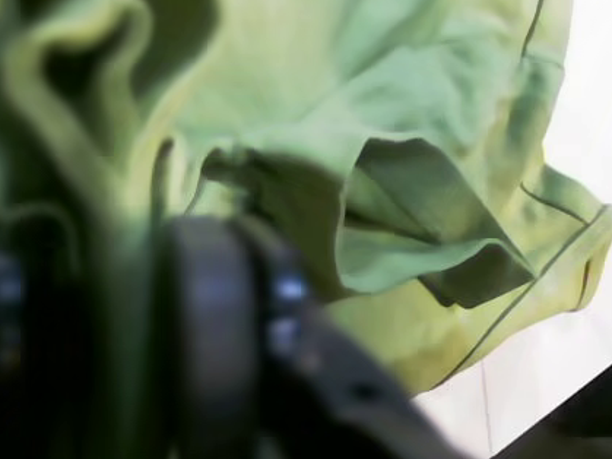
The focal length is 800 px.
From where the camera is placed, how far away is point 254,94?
20.8 centimetres

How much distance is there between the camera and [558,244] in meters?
0.30

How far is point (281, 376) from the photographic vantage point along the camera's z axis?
0.09m

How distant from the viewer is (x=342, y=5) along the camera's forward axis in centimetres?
24.2

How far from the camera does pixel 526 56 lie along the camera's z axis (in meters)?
0.30

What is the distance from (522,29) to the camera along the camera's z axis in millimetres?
294

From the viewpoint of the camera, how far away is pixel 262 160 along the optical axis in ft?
0.63

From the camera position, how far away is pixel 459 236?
24.2 centimetres
